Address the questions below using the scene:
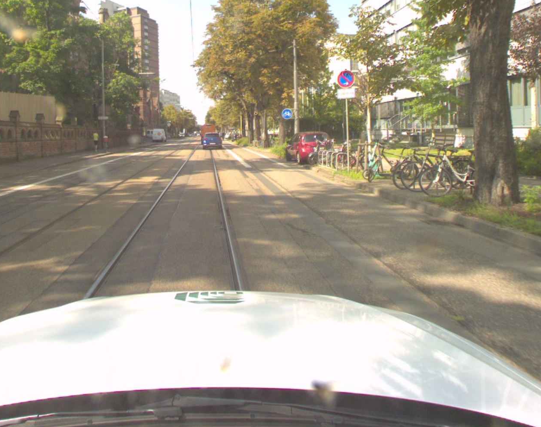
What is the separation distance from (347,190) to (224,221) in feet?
16.0

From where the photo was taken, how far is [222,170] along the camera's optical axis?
52.9 feet

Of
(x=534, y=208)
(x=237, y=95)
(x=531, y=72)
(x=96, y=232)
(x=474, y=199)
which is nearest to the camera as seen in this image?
(x=96, y=232)

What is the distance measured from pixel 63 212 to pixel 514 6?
886 cm

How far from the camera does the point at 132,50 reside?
43.4 metres

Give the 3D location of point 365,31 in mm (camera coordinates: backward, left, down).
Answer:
(-13194, -2984, -5726)

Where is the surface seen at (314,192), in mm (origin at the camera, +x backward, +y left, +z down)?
(-10787, -1015, -559)

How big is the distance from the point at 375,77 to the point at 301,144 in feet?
21.6

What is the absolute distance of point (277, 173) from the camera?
1489 cm

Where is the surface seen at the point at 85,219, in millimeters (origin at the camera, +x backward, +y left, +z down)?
(-7193, 3327, 143)

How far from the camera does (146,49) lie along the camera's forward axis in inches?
1815

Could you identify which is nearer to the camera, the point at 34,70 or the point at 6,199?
the point at 6,199

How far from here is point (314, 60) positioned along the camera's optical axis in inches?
1128

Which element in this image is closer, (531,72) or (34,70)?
(531,72)

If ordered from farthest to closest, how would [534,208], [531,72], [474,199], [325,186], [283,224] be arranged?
[531,72]
[325,186]
[474,199]
[534,208]
[283,224]

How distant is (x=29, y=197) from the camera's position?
380 inches

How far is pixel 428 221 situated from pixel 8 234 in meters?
6.89

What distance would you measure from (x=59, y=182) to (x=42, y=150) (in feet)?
47.4

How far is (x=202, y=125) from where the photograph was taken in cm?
5235

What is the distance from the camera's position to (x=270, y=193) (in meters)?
10.5

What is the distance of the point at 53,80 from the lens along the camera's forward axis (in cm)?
3063

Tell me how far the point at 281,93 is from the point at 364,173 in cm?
1665

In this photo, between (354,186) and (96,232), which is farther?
(354,186)
